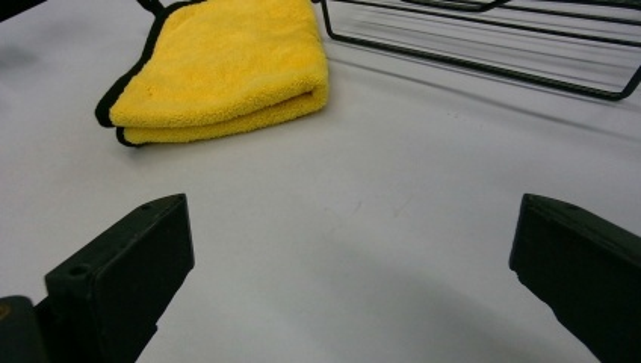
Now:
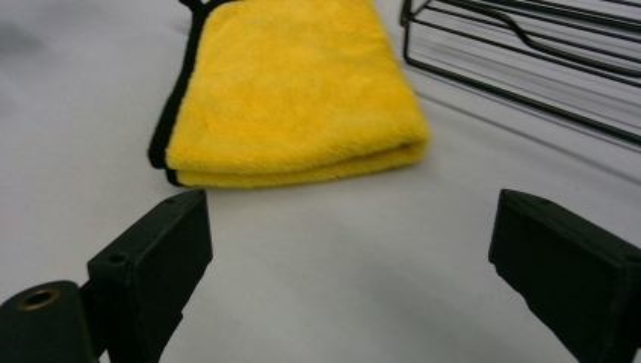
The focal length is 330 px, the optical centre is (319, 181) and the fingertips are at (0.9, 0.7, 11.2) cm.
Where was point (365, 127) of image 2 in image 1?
[273, 80]
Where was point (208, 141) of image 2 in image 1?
[148, 104]
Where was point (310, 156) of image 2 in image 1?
[228, 107]
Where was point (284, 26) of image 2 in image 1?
[229, 19]
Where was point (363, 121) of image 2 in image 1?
[274, 77]
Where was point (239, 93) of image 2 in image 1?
[183, 71]
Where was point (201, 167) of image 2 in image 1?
[139, 121]
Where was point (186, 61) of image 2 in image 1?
[144, 52]
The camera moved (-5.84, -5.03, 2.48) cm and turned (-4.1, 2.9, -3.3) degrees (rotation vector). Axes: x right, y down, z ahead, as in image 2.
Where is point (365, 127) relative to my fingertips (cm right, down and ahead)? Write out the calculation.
Match in image 1: (273, 80)
Lens distortion: small
Without the rotation = (273, 80) rotated by (4.1, -2.9, 3.3) degrees = (261, 50)
Shift in x = 261 - 365 = -104 px
Pixels from centre = 261 - 319 = -58 px
Depth = (focal length × move right - pixels from centre × move ahead) / shift = (330 × (-5.84) - (-58) × 2.48) / (-104) = (-1927.2 - (-143.84)) / (-104) = -1783.36 / (-104) = 17.1 cm
Right of the camera = (x - centre x) × depth / focal length = (365 - 319) × 17.1 / 330 = 2.4 cm
Down from the camera = (y - centre y) × depth / focal length = (127 - 181) × 17.1 / 330 = -2.8 cm
Offset = (right, down, depth) - fingertips = (2.4, -2.8, 17.1) - (0.9, 0.7, 11.2) = (1.5, -3.5, 5.9) cm
Between the fingers? no
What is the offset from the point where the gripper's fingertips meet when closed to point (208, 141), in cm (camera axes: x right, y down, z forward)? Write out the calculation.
Match in image 1: (148, 104)
Lens distortion: small
Without the rotation = (148, 104) rotated by (4.1, -2.9, 3.3) degrees = (128, 65)
Shift in x = 128 - 208 = -80 px
Pixels from centre = 128 - 319 = -191 px
Depth = (focal length × move right - pixels from centre × move ahead) / shift = (330 × (-5.84) - (-191) × 2.48) / (-80) = (-1927.2 - (-473.68)) / (-80) = -1453.52 / (-80) = 18.2 cm
Right of the camera = (x - centre x) × depth / focal length = (208 - 319) × 18.2 / 330 = -6.1 cm
Down from the camera = (y - centre y) × depth / focal length = (141 - 181) × 18.2 / 330 = -2.2 cm
Offset = (right, down, depth) - fingertips = (-6.1, -2.2, 18.2) - (0.9, 0.7, 11.2) = (-7.0, -2.9, 7.0) cm
Between the fingers? no
